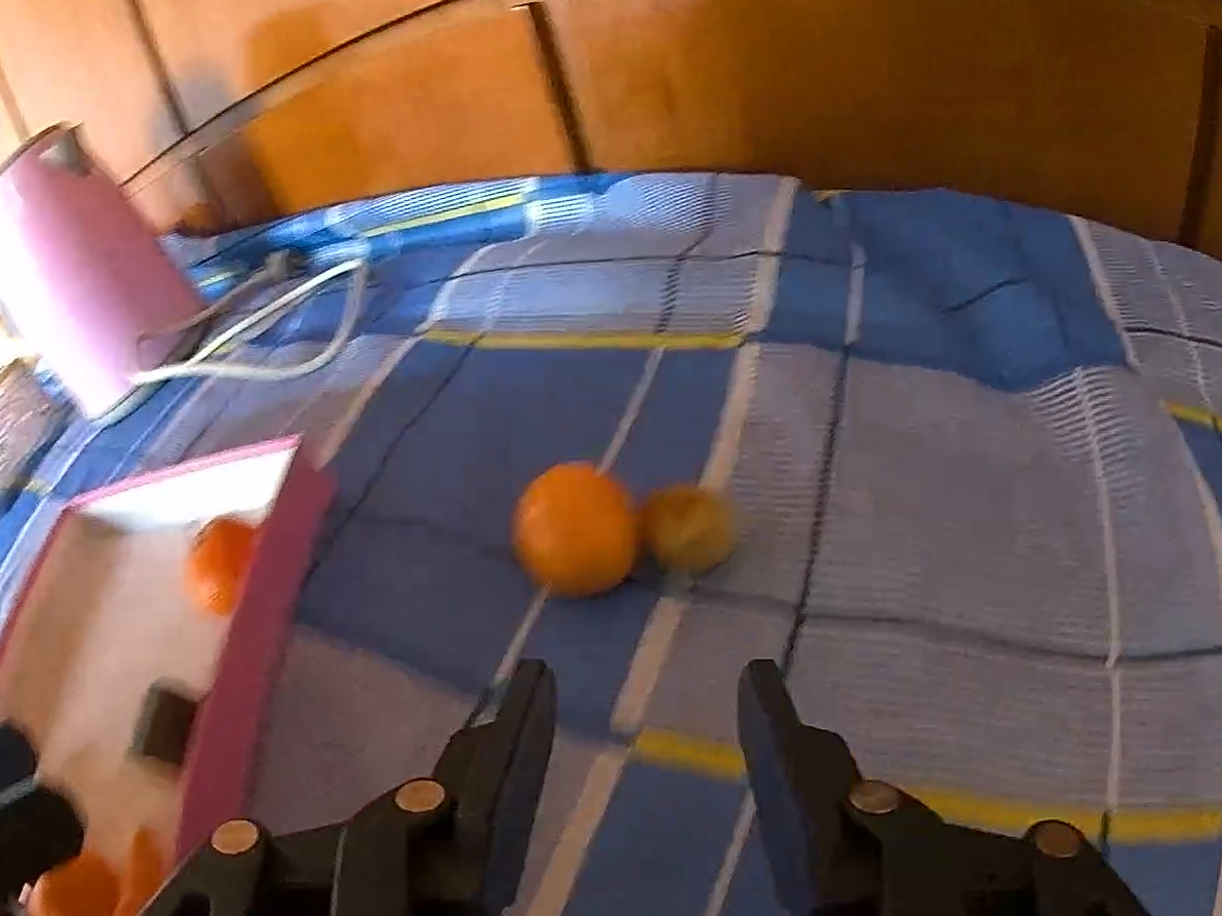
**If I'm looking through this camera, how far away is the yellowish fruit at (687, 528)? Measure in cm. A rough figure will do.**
Roughly 17 centimeters.

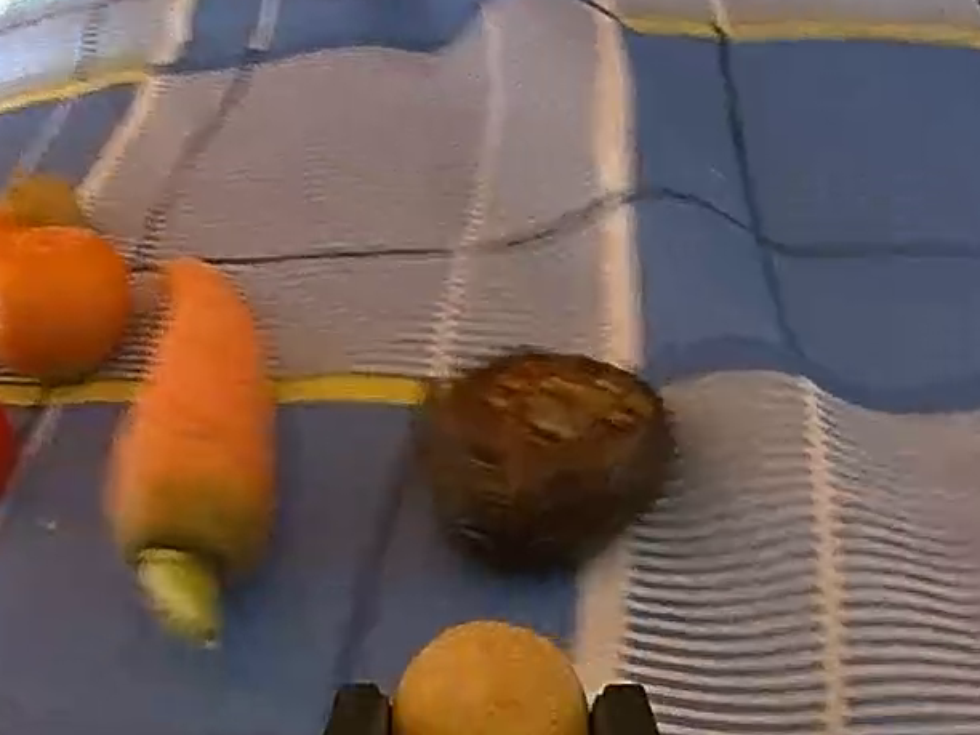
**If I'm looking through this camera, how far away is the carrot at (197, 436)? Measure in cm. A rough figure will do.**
Roughly 17 centimeters.

